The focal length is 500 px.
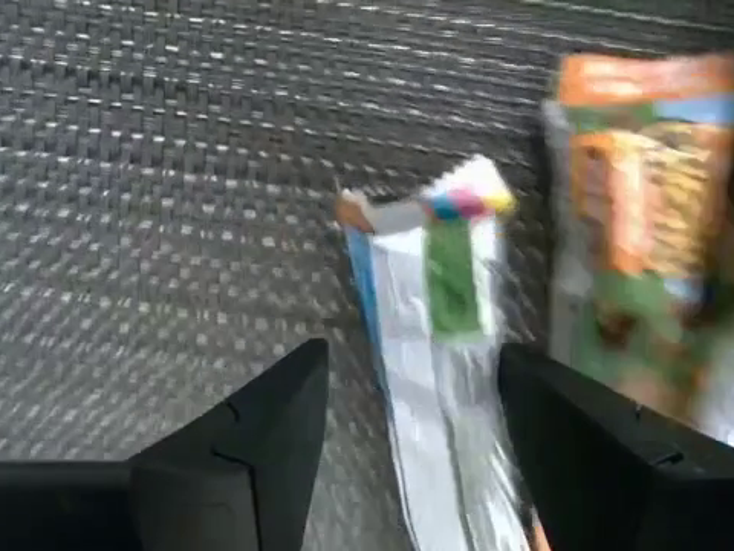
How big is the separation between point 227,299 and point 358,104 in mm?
64

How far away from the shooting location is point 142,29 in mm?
121

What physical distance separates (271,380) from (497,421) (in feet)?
0.248

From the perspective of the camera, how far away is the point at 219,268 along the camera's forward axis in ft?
0.452

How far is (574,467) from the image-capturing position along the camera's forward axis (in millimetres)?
74

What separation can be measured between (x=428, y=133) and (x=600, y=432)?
8.5cm

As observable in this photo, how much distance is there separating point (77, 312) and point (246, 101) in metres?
0.078

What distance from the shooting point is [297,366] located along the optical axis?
89 millimetres

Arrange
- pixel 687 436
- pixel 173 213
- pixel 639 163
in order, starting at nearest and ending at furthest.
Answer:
pixel 687 436
pixel 639 163
pixel 173 213

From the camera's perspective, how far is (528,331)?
140 mm

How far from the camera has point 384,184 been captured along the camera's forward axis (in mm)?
130

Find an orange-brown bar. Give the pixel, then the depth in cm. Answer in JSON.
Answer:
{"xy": [635, 199], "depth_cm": 11.2}

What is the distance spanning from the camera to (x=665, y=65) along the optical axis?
0.114 metres

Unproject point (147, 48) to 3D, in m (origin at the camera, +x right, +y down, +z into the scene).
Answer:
(-0.054, -0.056, 0.122)

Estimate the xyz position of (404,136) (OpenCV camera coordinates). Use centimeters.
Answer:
(1.0, -3.5, 12.7)

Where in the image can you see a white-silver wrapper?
(436,352)

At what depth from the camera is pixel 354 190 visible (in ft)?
0.429

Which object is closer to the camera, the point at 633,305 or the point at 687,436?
the point at 687,436

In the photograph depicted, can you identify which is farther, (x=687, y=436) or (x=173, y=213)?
(x=173, y=213)
